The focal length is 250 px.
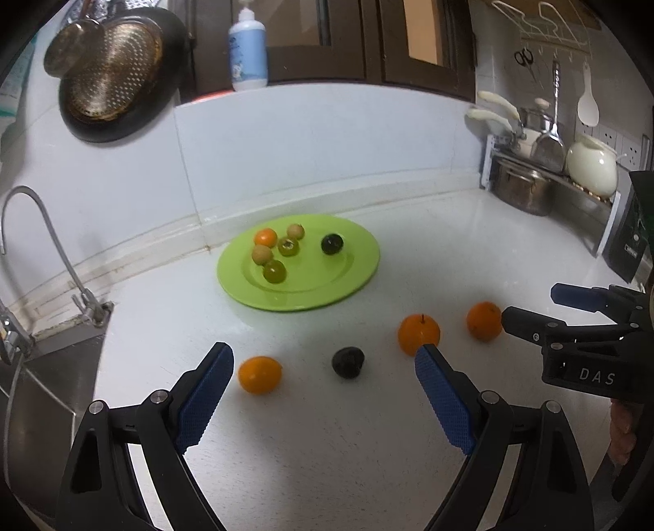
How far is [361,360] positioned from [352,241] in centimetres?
19.8

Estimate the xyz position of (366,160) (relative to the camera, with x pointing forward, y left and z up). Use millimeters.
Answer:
(444, -83, 226)

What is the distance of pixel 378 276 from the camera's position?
0.314 m

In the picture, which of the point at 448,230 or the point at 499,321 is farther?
the point at 448,230

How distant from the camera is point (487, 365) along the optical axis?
0.643ft

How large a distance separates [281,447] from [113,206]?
0.421 m

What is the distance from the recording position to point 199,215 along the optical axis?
37.6 cm

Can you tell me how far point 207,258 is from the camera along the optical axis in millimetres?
375

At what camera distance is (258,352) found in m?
0.233

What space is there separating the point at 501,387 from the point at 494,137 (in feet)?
2.107

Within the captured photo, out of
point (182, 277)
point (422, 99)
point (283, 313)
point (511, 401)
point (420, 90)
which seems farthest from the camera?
point (420, 90)

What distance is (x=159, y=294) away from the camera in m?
0.311

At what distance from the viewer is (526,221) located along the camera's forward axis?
434mm

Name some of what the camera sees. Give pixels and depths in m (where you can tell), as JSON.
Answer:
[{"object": "white jar", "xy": [592, 168]}, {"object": "dark fruit", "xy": [348, 362], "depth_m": 0.196}, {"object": "curved tap", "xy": [54, 234]}, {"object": "larger orange", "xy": [484, 321], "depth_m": 0.206}, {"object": "bottle", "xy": [247, 50]}, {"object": "green plate", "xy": [323, 286], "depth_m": 0.295}]

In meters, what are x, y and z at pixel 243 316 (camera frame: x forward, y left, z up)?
(0.273, 0.091, -0.045)

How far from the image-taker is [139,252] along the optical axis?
0.345 meters

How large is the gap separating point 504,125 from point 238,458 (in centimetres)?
78.0
